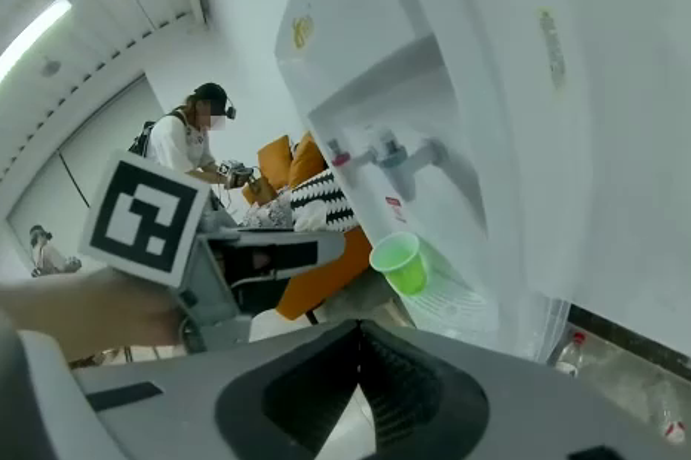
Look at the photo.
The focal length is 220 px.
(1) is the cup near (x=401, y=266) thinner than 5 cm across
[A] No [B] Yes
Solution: A
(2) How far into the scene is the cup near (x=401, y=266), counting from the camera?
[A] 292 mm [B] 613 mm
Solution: A
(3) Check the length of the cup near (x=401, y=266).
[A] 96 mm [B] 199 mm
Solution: A
